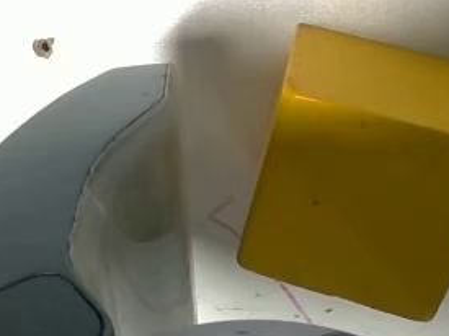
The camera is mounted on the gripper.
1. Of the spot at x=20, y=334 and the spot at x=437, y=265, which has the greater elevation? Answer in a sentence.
It's the spot at x=20, y=334.
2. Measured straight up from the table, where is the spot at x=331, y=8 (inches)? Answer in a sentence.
Its height is 0.0 inches.
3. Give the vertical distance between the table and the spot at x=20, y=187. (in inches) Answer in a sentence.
It's 2.9 inches up.
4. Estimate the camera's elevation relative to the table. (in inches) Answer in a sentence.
It's 5.6 inches up.
